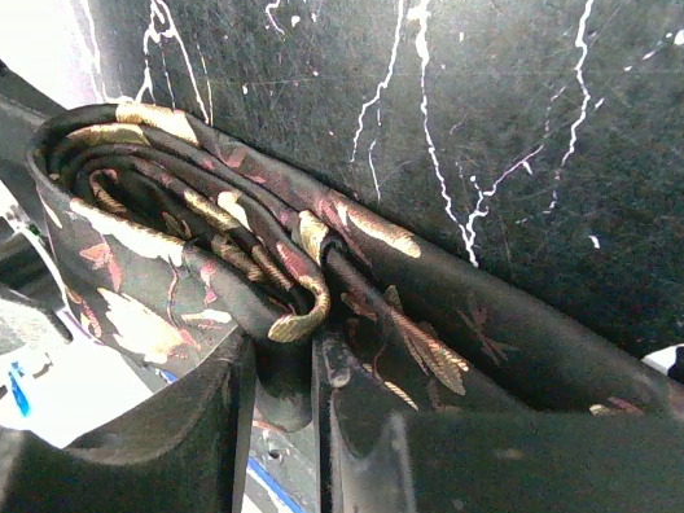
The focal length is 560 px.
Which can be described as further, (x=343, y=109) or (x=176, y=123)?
(x=176, y=123)

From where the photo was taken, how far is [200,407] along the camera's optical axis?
0.087 meters

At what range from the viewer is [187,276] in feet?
0.473

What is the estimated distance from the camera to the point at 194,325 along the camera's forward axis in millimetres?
151

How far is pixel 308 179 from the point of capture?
0.140 metres

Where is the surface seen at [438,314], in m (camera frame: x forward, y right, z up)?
(0.124, 0.021, -0.013)

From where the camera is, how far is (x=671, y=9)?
0.239 feet

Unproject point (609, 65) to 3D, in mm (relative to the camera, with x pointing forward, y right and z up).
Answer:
(81, 37, 27)

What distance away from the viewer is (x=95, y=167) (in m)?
0.169

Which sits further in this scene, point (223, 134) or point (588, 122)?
point (223, 134)

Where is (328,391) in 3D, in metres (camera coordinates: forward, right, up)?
(0.096, -0.002, -0.023)

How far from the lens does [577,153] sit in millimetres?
91

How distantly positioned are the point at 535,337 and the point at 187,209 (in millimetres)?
105

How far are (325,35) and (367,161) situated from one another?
27 millimetres

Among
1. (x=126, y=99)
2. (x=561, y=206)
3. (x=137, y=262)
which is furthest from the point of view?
(x=126, y=99)

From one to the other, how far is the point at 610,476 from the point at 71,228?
152 mm

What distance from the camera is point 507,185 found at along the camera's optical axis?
0.103m

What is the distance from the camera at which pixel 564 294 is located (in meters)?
0.106

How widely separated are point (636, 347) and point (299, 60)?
88 millimetres

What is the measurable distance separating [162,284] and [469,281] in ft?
0.270

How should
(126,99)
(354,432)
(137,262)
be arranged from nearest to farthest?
(354,432) → (137,262) → (126,99)

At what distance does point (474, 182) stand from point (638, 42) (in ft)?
0.120

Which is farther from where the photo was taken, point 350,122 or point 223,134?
point 223,134
